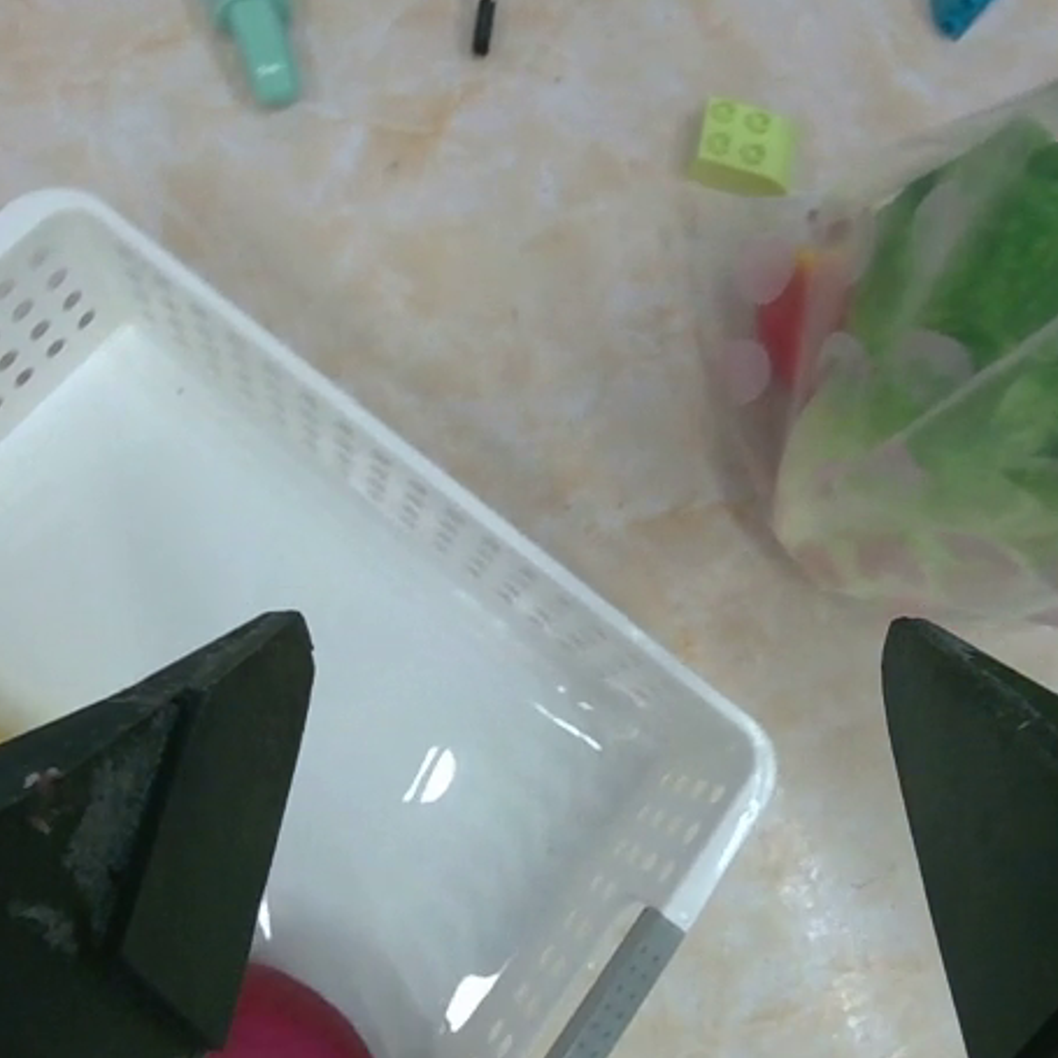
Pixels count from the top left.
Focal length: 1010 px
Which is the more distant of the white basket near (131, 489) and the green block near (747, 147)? green block
